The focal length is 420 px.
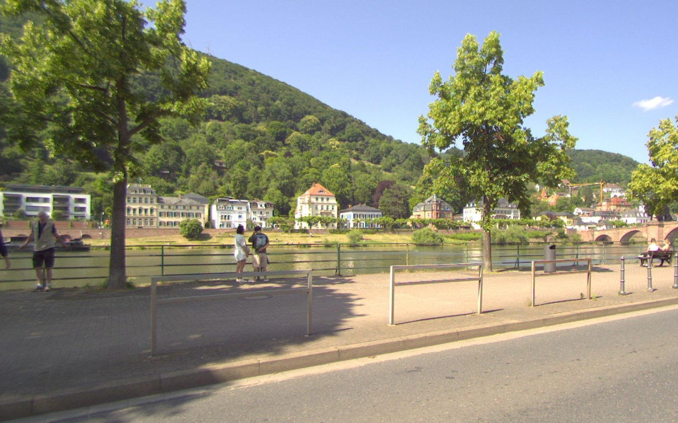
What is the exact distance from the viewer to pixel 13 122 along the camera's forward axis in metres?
9.42

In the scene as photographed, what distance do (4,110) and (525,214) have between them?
612 inches

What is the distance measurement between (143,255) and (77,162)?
275 centimetres

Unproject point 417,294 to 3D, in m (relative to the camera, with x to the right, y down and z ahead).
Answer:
(1.82, 1.85, 9.57)

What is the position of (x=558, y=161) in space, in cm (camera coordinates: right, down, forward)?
(764, -166, 1429)

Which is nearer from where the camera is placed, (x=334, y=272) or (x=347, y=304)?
(x=347, y=304)

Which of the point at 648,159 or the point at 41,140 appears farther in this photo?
the point at 648,159

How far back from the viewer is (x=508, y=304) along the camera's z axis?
8221 mm

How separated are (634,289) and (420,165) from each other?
8.92 m

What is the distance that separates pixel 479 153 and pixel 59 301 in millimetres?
13581

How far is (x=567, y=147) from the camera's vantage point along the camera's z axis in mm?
13690

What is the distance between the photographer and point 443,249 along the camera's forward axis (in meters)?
15.7

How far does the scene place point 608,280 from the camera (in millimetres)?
12338

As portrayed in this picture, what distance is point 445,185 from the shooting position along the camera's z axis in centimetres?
1624

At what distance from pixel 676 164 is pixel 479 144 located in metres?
10.6

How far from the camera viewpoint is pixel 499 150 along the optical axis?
14.9m

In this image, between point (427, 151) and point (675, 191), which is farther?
point (675, 191)

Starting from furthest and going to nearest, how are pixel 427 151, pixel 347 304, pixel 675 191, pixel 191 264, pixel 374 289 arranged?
pixel 675 191 → pixel 427 151 → pixel 191 264 → pixel 374 289 → pixel 347 304

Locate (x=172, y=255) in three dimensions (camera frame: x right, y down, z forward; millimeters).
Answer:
(-4618, 1193, 12047)

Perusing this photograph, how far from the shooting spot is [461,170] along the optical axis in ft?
49.1

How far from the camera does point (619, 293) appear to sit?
9542mm

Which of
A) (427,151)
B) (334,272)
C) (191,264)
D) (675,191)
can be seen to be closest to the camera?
(191,264)

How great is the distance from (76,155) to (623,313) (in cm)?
1276
